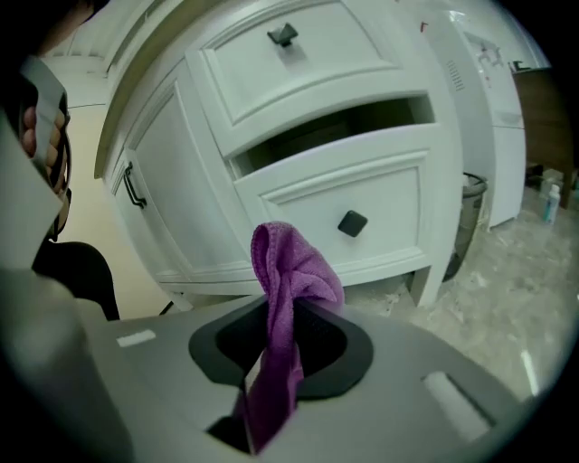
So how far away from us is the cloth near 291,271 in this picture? ~9.9 cm.
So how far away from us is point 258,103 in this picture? ~13.5 cm.
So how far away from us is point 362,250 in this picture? ~19.8 cm.
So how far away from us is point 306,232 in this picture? ~20.4 cm.
